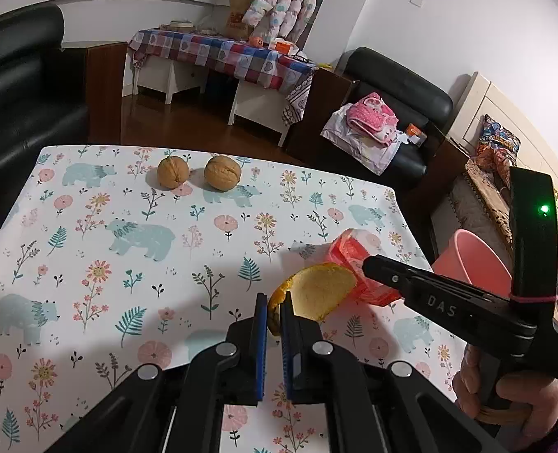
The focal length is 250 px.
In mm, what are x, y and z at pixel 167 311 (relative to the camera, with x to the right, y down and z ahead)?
(-79, 60, 160)

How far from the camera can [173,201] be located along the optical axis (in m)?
0.234

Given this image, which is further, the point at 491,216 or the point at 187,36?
the point at 187,36

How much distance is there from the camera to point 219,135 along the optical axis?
4.494 ft

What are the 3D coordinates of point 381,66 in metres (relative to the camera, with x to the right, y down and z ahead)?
(0.679, -1.068, 1.344)

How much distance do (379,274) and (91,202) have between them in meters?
0.269

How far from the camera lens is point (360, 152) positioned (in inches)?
45.94

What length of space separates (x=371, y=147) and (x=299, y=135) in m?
0.394

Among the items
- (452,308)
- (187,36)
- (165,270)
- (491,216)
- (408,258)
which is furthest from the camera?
(187,36)

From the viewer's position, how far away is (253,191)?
0.925 ft

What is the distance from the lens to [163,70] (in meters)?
1.347

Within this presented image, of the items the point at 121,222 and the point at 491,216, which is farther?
the point at 491,216

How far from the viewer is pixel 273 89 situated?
1.253 metres

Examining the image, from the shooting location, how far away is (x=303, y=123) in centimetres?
126.1

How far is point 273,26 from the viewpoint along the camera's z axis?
3.822 ft

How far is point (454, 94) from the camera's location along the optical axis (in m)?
1.356

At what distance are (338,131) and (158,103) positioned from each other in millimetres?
1247

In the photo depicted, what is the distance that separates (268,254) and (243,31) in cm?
165.1

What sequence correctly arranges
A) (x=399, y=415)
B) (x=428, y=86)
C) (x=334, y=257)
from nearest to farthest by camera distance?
(x=399, y=415)
(x=334, y=257)
(x=428, y=86)

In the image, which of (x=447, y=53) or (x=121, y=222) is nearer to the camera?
(x=121, y=222)

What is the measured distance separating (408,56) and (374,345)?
1.955 m

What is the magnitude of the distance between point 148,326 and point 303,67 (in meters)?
1.320

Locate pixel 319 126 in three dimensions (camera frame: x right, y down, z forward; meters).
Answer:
(0.211, -0.522, 1.239)
